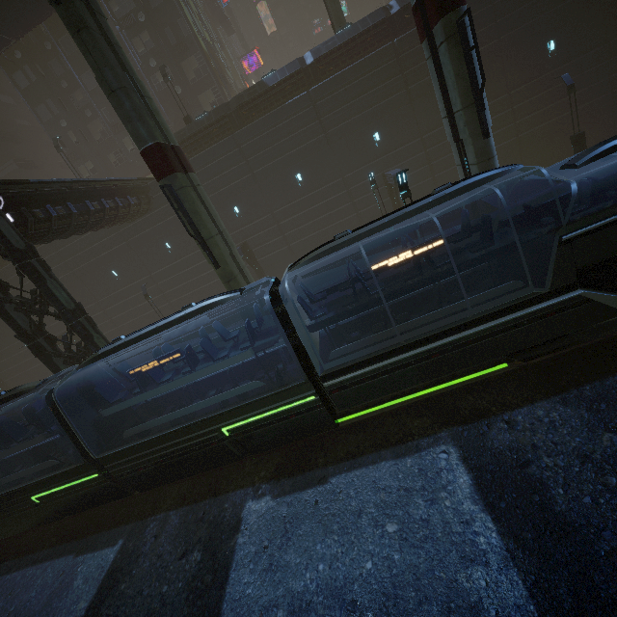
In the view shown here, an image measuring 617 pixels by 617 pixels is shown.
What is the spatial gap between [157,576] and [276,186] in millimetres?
22543

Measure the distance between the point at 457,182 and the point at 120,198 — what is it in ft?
69.5

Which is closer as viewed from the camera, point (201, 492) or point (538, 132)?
point (201, 492)

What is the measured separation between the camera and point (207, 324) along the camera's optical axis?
27.5m

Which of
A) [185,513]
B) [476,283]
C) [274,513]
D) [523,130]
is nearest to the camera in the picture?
[274,513]

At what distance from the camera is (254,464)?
1144cm

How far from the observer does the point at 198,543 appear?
9578 millimetres

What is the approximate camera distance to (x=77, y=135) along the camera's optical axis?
31312mm

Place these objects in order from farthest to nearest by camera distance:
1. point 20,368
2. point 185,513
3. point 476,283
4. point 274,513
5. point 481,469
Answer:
point 20,368, point 185,513, point 476,283, point 274,513, point 481,469

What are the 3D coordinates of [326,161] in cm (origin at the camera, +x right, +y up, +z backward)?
(131, 1083, -2272)

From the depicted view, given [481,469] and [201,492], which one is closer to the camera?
[481,469]

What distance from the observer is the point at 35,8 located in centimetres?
2288

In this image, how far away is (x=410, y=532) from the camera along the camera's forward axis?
7234 millimetres

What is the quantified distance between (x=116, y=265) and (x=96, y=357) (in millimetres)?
19798

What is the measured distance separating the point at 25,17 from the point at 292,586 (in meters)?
38.8

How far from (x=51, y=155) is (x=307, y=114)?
37.5 metres

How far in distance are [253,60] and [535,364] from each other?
65623mm

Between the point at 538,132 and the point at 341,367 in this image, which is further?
the point at 538,132

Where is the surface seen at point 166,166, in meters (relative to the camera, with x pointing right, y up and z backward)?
(-5.08, 5.08, -11.02)

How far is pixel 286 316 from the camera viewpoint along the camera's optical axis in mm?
9227

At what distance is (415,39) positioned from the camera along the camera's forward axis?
19562 mm

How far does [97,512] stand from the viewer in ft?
43.1

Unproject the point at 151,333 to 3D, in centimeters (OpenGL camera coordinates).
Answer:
(-488, -77, -961)
